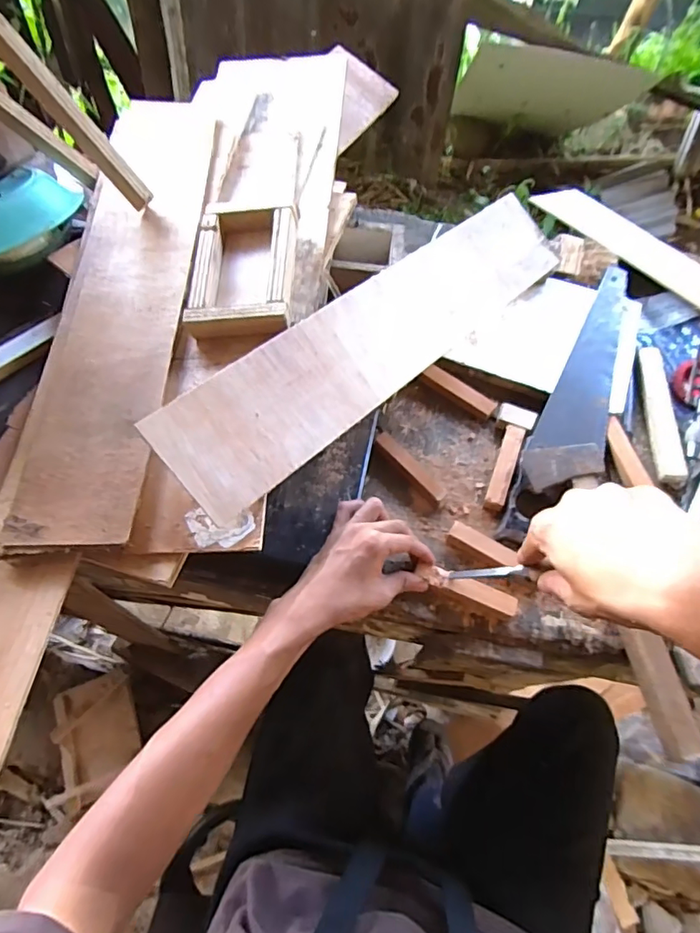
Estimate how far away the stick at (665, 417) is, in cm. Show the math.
Opposite edges: (644, 347), (676, 489)
Physical span ≈ 17.6 cm
Span in the image = √((676 - 644)² + (489 - 347)²) = 146 px
Focal length ≈ 520 px
Distance = focal length · physical span / span in the image = 520 · 17.6 / 146 = 62.7 cm
